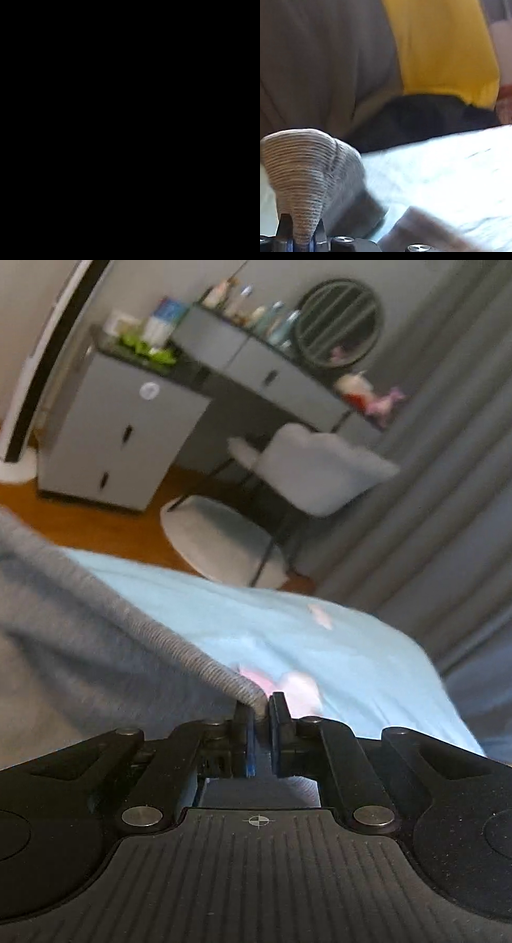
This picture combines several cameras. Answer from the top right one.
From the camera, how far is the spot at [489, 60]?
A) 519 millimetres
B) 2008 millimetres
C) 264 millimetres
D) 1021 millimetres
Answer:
D
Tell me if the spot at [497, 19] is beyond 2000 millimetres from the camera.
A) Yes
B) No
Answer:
B
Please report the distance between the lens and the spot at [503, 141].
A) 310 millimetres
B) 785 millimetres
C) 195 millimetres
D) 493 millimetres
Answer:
A
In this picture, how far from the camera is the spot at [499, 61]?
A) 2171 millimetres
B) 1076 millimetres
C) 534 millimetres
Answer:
B
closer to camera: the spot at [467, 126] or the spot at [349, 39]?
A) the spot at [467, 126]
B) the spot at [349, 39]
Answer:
A
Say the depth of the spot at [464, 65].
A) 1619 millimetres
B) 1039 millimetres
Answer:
B
